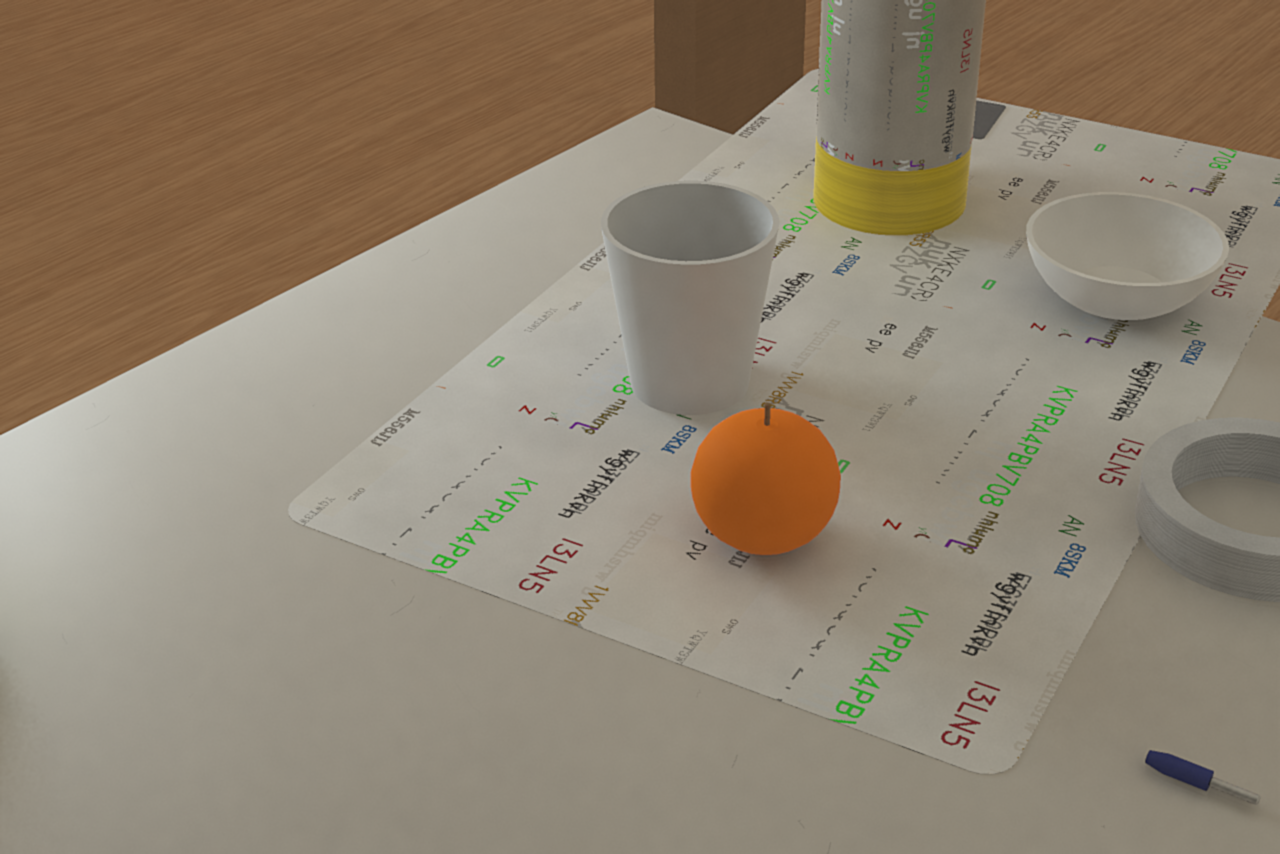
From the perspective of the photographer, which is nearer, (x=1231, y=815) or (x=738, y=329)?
(x=1231, y=815)

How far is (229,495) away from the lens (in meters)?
0.814

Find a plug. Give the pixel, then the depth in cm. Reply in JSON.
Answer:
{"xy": [1196, 775], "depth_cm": 65.1}

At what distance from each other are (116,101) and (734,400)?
2009mm

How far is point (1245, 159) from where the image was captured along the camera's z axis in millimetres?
1079

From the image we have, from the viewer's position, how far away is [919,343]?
2.990 ft

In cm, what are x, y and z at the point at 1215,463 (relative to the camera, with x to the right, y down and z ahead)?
(25.9, 1.6, 80.8)

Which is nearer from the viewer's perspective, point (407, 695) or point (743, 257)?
point (407, 695)

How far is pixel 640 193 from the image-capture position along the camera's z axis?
0.860 m

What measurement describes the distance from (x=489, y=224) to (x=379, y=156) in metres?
1.497

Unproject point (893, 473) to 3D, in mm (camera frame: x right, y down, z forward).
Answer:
(116, 21, 819)

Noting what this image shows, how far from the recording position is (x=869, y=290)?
3.138ft

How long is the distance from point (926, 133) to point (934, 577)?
31.1 cm

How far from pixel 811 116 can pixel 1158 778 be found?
0.585 metres

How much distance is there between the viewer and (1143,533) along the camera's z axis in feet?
2.542

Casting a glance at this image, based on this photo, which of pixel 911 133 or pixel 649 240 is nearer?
pixel 649 240

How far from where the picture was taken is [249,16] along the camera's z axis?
291.2 cm

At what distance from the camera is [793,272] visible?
974 millimetres
